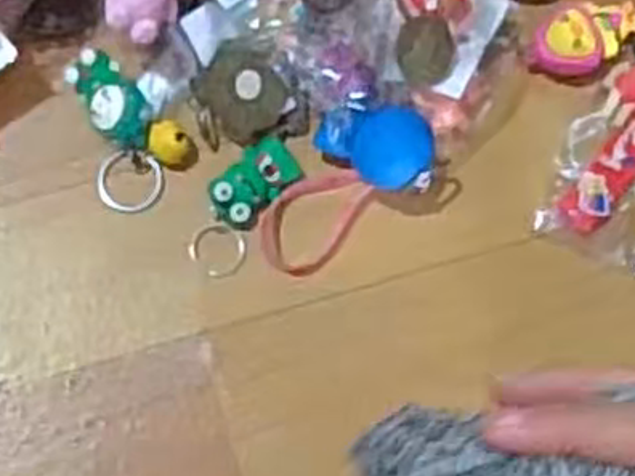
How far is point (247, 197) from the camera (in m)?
0.475
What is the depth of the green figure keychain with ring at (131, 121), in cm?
48.6
